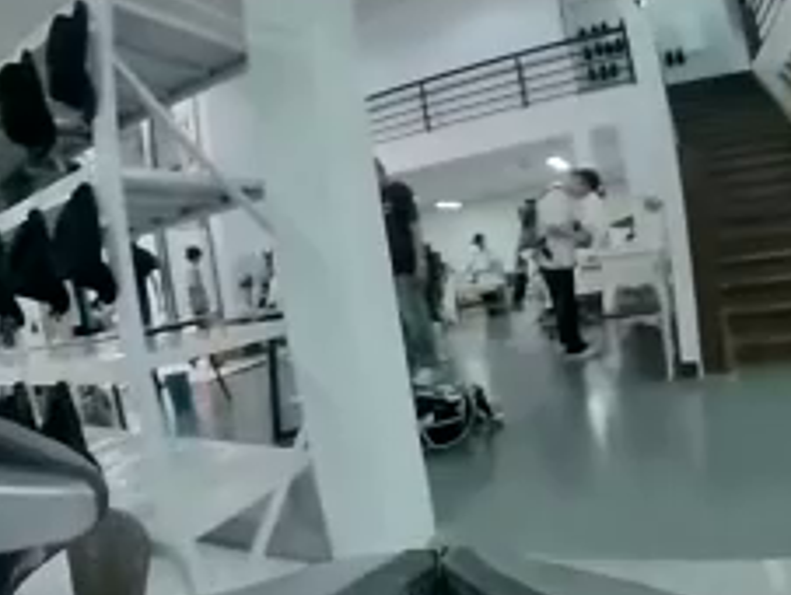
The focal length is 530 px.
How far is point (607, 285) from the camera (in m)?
3.304
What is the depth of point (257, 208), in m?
1.422
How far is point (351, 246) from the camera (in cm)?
138.7
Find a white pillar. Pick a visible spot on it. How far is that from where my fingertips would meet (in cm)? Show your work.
Where the fingertips would meet: pixel (418, 533), depth ≈ 10.7 cm
White pillar: pixel (302, 75), depth ≈ 132.0 cm
Forward = object depth - fingertip depth = 132.0 - 10.7 = 121.3 cm
Right of the fingertips ≈ -38.6 cm
Down from the fingertips ≈ -60.6 cm
Distance = √(forward² + right² + down²) = √(121.3² + (-38.6)² + (-60.6)²) = 141.0 cm
